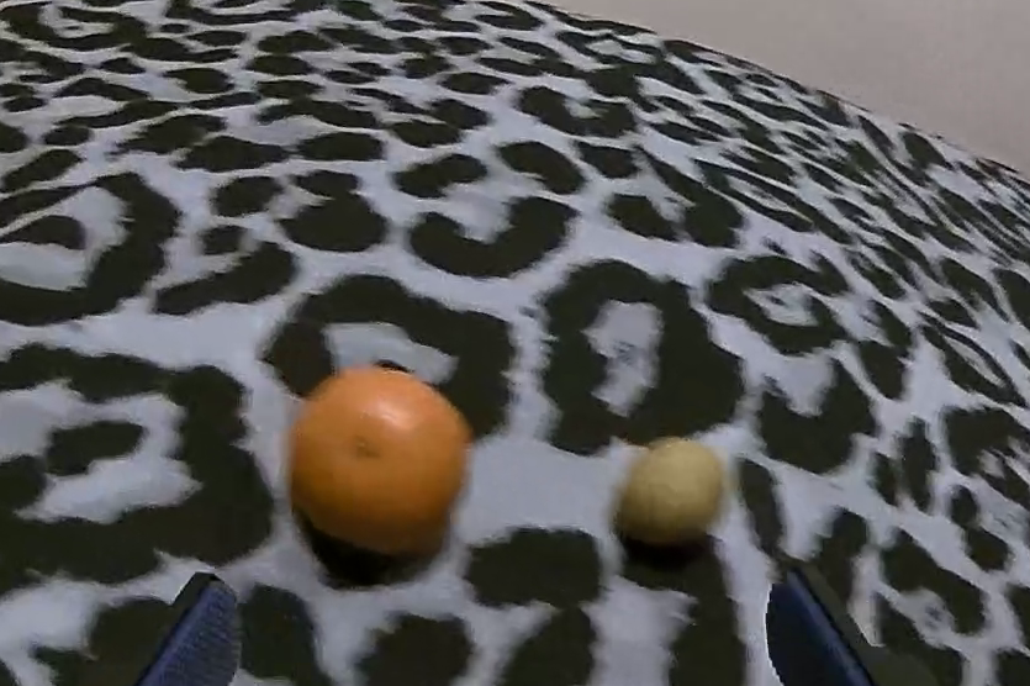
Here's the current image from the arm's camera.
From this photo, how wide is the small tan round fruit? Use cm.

2.5 cm.

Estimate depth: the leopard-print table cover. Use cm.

19.0 cm.

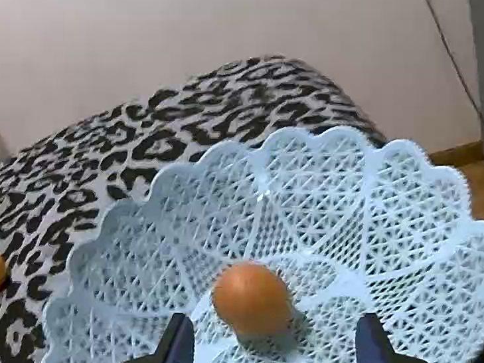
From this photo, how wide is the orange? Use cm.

3.6 cm.

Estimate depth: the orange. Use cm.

18.9 cm.

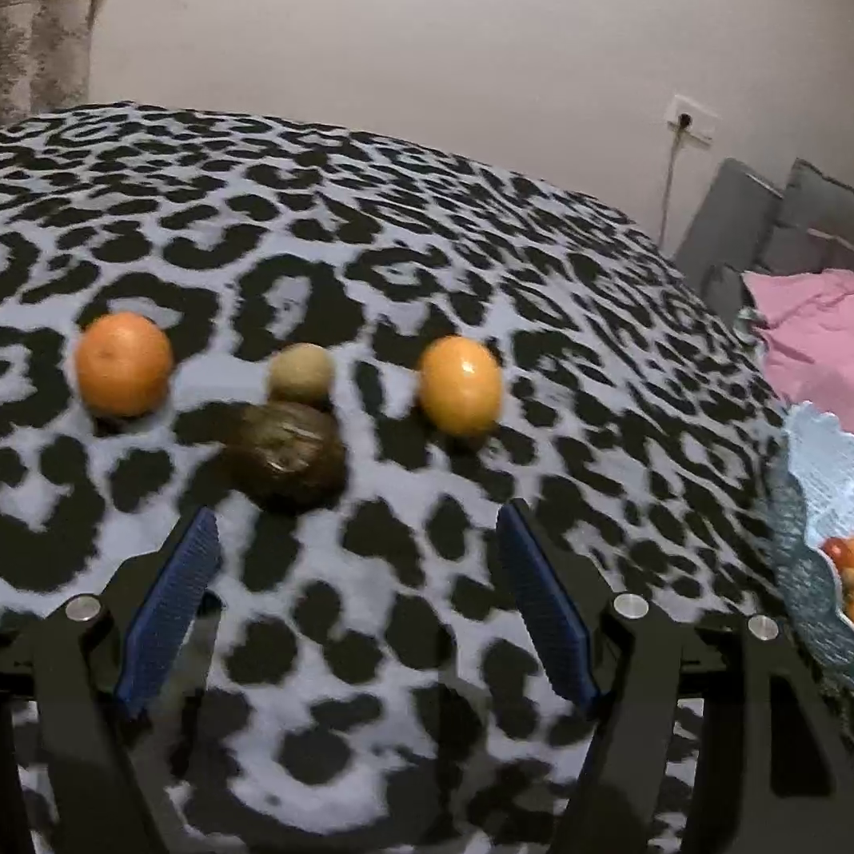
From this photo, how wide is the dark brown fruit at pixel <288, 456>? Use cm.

4.3 cm.

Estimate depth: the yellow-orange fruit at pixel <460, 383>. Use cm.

19.7 cm.

